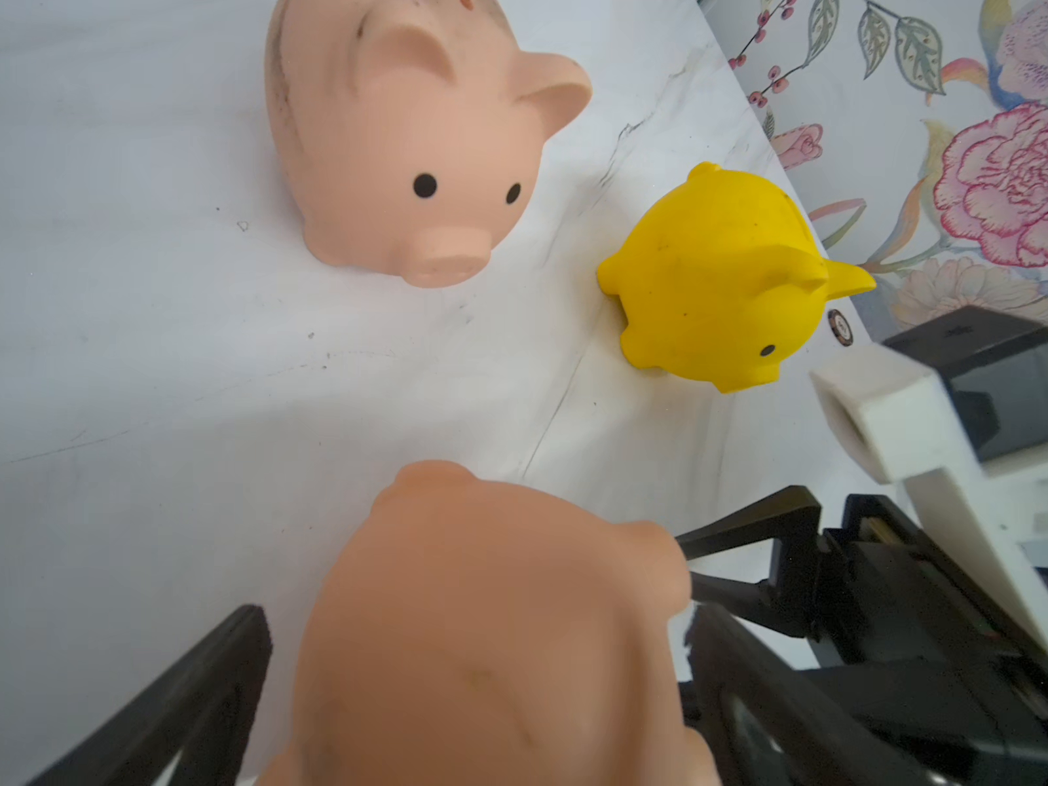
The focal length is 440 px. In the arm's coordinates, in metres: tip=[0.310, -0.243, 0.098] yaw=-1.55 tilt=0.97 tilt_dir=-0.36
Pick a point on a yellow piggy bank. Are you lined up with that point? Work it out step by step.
Yellow piggy bank: pixel (720, 274)
Going straight down, the gripper lands at: (370, 611)
Offset right in the picture ~ 0.141 m
Offset up in the picture ~ 0.141 m
Picture right, in the arm's axes = (cos(yaw), sin(yaw)) = (cos(-1.55), sin(-1.55)) = (0.021, -1.000)
Picture up, in the arm's axes = (-sin(yaw), cos(yaw)) = (1.000, 0.021)
Move = offset right * picture right + offset up * picture up = 0.141 * (0.021, -1.000) + 0.141 * (1.000, 0.021) = (0.144, -0.138) m
New position = tip + move = (0.310, -0.243) + (0.144, -0.138) = (0.454, -0.381) m
Length of the move = sqrt(0.144**2 + (-0.138)**2) = 0.199 m
Lined up (within 0.02 m)? 0.199 >= 0.02, so no
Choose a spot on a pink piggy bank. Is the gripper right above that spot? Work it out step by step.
Pink piggy bank: pixel (414, 112)
Going straight down, the gripper lands at: (370, 611)
Offset right in the picture ~ -0.025 m (as if seen from straight overhead; perspective puts the point's pixel right of the landing spot)
Offset up in the picture ~ 0.129 m
Picture right, in the arm's axes = (cos(yaw), sin(yaw)) = (cos(-1.55), sin(-1.55)) = (0.021, -1.000)
Picture up, in the arm's axes = (-sin(yaw), cos(yaw)) = (1.000, 0.021)
Move = offset right * picture right + offset up * picture up = -0.025 * (0.021, -1.000) + 0.129 * (1.000, 0.021) = (0.128, 0.028) m
New position = tip + move = (0.310, -0.243) + (0.128, 0.028) = (0.438, -0.215) m
Length of the move = sqrt(0.128**2 + 0.028**2) = 0.131 m
Lined up (within 0.02 m)? 0.131 >= 0.02, so no
